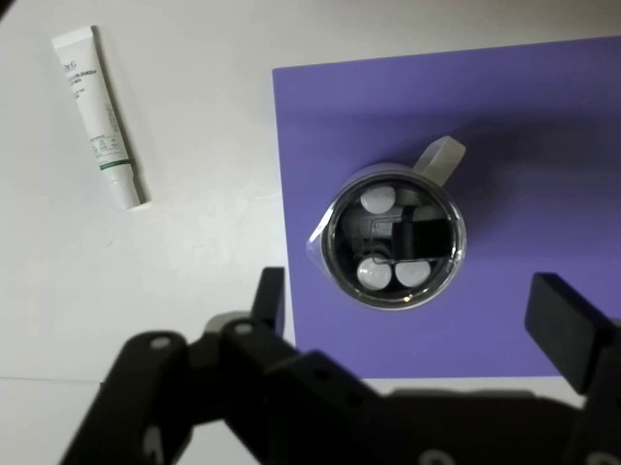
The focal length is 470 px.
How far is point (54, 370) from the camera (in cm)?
43.9
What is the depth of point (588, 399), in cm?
8.8
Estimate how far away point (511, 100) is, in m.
0.35
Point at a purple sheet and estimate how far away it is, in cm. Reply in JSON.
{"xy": [587, 120], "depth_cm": 35.0}
